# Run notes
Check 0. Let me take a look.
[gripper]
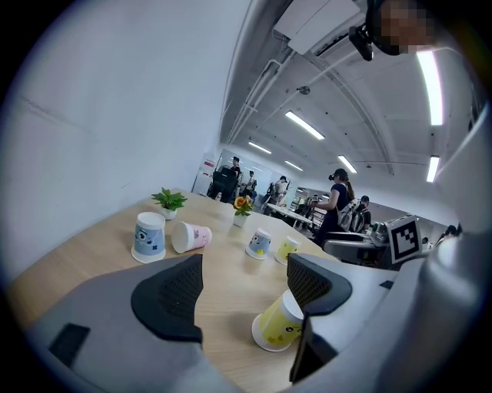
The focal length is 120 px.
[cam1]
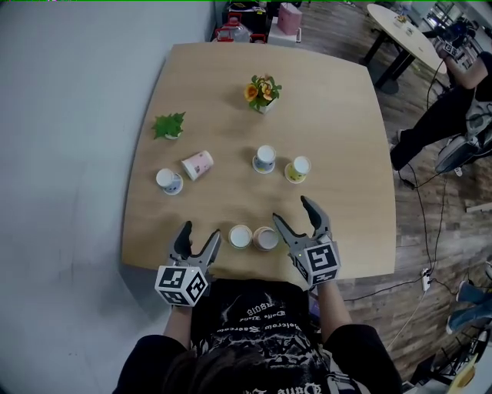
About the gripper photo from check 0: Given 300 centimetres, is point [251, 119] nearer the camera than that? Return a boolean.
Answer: false
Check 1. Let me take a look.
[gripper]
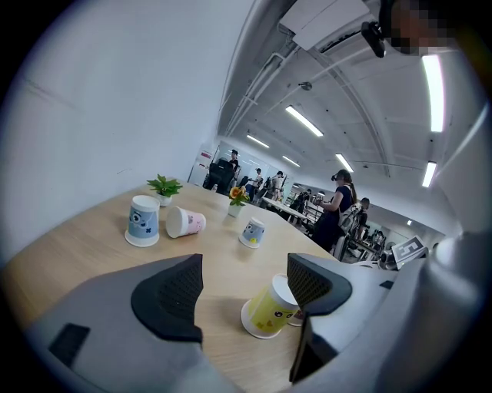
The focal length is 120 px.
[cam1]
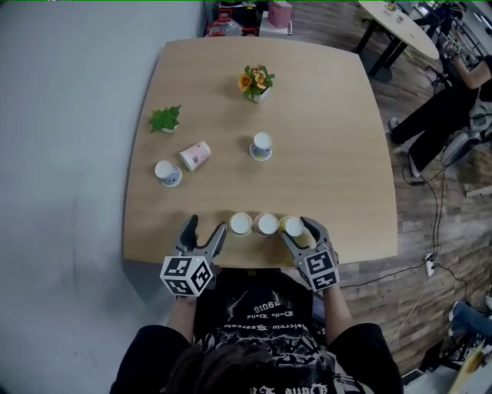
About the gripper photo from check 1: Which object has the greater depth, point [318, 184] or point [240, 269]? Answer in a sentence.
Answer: Checking point [318, 184] against point [240, 269], the farther from the camera turns out to be point [318, 184].
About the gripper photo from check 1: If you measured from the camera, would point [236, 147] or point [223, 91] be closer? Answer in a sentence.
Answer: Looking at point [236, 147] and point [223, 91], what sits nearer the lens is point [223, 91].
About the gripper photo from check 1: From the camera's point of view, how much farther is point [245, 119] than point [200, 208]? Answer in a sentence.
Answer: Behind point [200, 208], at a greater camera distance, sits point [245, 119], by 408 centimetres.
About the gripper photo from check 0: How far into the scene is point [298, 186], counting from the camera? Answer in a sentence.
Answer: Point [298, 186] appears at a camera distance of 513 centimetres.
